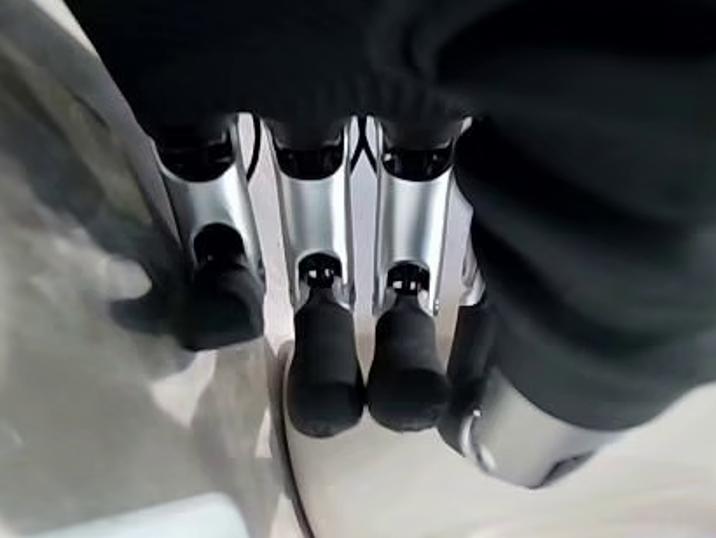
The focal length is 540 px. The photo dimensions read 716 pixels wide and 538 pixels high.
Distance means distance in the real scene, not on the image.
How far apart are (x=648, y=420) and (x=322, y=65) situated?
7.2 cm

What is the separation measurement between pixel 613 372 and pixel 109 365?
83 mm

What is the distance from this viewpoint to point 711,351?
0.07 metres

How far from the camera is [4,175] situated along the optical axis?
8.7 centimetres

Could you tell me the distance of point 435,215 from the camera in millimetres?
134

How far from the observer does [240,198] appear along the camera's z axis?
126mm

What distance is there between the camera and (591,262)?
6.0cm

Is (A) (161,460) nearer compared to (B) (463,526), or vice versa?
(A) (161,460)

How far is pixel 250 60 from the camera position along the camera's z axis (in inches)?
3.11

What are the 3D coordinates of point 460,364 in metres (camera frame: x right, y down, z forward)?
(0.024, 0.023, 0.127)

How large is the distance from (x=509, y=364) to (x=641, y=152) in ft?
0.14

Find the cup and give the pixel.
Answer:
(641, 477)

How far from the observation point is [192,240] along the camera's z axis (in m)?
0.12

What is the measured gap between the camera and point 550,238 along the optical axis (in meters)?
0.06

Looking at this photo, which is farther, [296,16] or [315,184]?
[315,184]

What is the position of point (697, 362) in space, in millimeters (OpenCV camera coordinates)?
(43, 12, 66)
